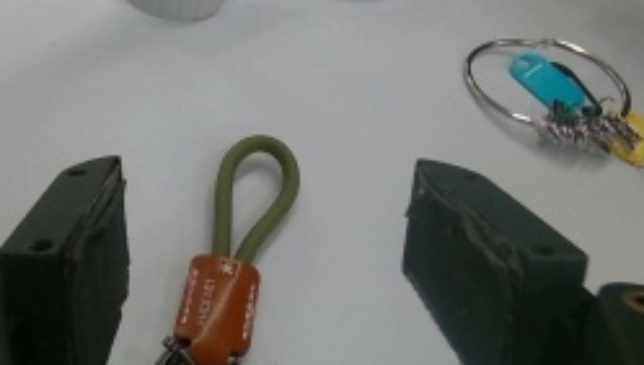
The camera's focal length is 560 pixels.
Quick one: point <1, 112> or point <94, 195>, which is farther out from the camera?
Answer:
point <1, 112>
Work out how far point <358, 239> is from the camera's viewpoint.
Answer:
23.9 centimetres
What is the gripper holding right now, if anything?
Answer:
The gripper isn't holding anything.
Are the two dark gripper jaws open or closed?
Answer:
Open, spread apart
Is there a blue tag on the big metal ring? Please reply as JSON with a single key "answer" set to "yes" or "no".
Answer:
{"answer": "yes"}
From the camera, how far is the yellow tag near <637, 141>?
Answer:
34.3 centimetres
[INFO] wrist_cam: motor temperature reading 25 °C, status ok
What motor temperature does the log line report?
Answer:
25 °C
